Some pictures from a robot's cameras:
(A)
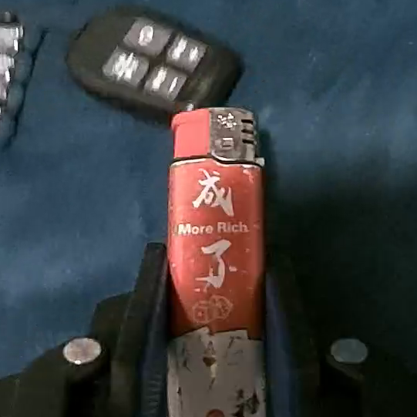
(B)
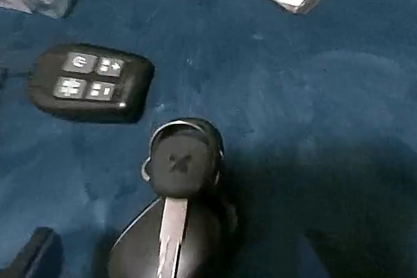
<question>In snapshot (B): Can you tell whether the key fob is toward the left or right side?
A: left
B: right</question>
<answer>A: left</answer>
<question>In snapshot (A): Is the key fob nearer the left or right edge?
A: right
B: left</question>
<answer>B: left</answer>
